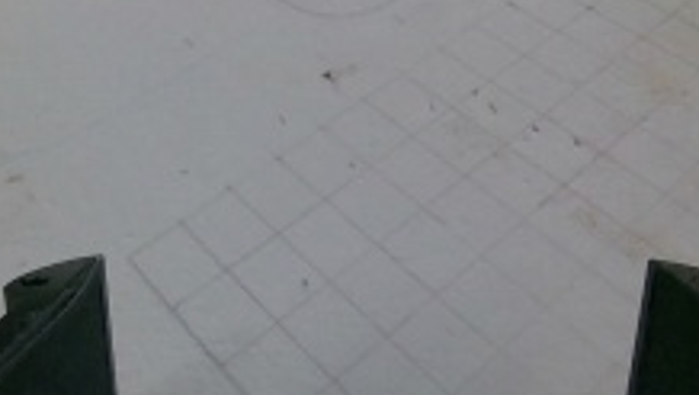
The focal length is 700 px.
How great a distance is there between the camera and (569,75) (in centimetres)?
25.6

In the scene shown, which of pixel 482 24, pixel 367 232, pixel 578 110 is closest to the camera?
pixel 367 232

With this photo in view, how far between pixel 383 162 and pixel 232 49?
0.258ft

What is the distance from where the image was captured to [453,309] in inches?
7.70

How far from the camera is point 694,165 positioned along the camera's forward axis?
0.230 meters

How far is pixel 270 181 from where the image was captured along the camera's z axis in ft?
0.738

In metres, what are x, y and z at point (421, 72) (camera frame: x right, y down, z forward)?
(0.025, -0.044, 0.257)

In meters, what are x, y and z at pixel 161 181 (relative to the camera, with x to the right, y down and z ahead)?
(-0.061, -0.005, 0.225)

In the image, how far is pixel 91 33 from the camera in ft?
0.894

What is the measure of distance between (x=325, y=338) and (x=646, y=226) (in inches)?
4.07

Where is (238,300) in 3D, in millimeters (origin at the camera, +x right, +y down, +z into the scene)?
(-32, 30, 197)

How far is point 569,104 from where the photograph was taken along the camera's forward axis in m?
0.247

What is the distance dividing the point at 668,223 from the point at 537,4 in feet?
0.353

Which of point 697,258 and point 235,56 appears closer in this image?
point 697,258

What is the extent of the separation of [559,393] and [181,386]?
0.099 metres

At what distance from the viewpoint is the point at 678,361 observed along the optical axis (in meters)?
0.093

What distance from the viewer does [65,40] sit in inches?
10.62

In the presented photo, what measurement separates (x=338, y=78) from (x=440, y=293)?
94 mm

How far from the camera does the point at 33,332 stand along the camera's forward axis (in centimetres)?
7.6

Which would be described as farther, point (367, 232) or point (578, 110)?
point (578, 110)

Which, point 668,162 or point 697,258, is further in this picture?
point 668,162

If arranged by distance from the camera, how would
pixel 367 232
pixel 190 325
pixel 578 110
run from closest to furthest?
pixel 190 325
pixel 367 232
pixel 578 110

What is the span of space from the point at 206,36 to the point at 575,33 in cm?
13.8
